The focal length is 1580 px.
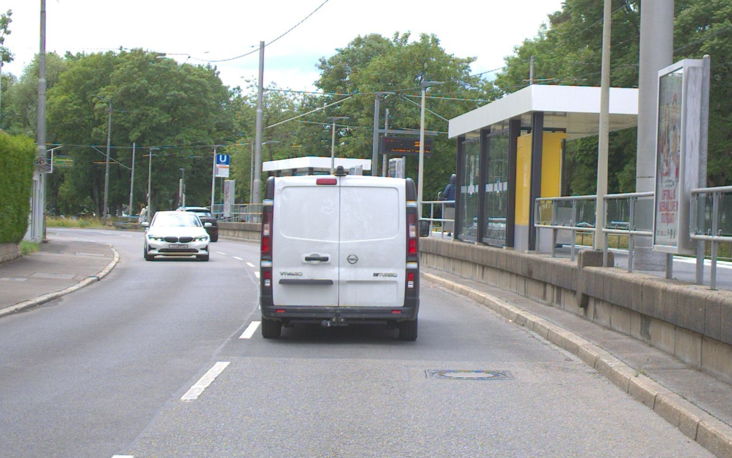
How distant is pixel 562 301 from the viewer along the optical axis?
76.9 feet

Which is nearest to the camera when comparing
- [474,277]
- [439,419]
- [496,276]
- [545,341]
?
[439,419]

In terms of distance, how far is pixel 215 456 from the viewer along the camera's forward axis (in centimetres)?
975

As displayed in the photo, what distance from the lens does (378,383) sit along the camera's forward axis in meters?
14.0

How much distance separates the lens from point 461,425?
11.3 meters

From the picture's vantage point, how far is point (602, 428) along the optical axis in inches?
447

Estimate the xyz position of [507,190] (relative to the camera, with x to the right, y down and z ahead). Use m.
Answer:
(2.76, -0.75, 30.80)

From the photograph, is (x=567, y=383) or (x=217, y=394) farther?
(x=567, y=383)

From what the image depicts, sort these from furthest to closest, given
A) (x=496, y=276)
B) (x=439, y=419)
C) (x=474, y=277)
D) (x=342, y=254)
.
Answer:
(x=474, y=277), (x=496, y=276), (x=342, y=254), (x=439, y=419)

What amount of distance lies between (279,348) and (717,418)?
7.32 m

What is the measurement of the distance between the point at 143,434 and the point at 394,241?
727cm

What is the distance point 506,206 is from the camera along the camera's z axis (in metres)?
30.9

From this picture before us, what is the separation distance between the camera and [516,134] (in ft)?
98.3

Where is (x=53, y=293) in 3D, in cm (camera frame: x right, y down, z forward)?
(-523, 108, 2649)

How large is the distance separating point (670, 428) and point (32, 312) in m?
13.8

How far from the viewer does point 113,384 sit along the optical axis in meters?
13.6

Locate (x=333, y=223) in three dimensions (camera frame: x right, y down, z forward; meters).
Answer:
(-0.36, -0.06, 17.54)

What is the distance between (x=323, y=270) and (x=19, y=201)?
1928 centimetres

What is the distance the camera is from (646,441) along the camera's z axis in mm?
10700

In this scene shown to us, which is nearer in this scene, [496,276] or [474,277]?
[496,276]

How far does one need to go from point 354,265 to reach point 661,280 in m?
3.35

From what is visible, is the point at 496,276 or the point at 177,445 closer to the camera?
the point at 177,445

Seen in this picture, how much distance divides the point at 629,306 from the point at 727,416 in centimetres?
667
